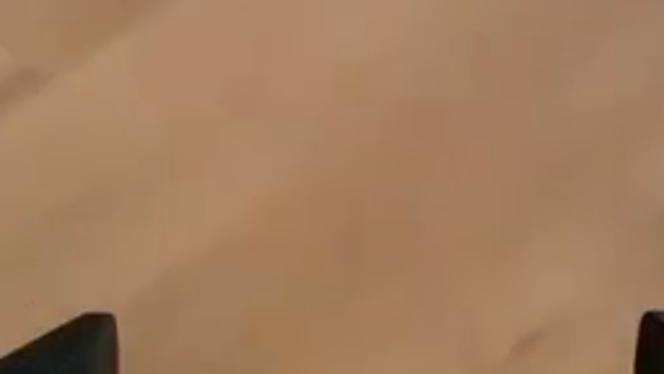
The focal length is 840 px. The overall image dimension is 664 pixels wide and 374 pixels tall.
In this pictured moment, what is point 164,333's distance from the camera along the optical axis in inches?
14.67

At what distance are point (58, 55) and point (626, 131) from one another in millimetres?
288

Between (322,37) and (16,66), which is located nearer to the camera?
(16,66)

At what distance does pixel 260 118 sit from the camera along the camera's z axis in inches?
15.06

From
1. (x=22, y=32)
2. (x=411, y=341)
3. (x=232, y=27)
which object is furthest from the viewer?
(x=411, y=341)

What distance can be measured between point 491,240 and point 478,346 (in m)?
0.05

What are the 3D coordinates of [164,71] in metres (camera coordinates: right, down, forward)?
(-0.074, -0.050, 0.367)

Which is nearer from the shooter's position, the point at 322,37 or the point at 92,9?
the point at 92,9

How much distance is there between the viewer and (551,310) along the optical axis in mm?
439

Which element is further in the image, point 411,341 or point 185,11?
point 411,341

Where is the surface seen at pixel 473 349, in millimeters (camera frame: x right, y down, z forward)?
(70, 82, 425)

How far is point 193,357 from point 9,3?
6.79 inches

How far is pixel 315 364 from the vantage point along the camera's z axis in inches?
15.65

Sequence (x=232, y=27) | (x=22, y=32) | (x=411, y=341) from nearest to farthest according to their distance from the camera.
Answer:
(x=22, y=32)
(x=232, y=27)
(x=411, y=341)

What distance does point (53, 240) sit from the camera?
35.4 cm

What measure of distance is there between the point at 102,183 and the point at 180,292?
0.06m

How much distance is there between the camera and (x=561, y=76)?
1.423 feet

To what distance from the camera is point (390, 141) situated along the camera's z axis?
1.327 feet

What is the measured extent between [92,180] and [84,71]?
4.7 cm

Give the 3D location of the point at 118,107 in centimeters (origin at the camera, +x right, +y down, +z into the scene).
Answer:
(-9.3, -3.4, 36.1)

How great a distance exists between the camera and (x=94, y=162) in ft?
1.18

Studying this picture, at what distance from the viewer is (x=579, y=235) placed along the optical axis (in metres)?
0.44

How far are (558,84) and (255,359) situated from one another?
0.20m
